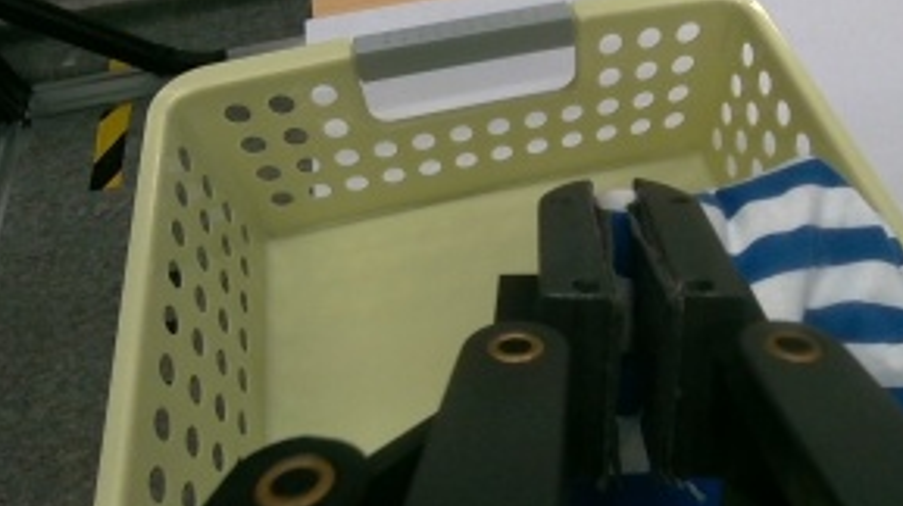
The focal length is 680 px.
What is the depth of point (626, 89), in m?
0.271
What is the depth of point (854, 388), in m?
0.065
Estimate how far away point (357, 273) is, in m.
0.275
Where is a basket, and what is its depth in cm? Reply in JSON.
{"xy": [335, 223], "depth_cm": 28.6}
